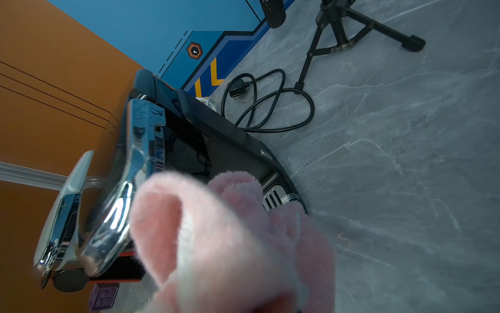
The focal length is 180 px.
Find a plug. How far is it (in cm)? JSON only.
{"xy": [238, 87], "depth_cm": 43.9}
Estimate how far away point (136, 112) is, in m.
0.14
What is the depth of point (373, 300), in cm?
18.2
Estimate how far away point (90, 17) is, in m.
0.43
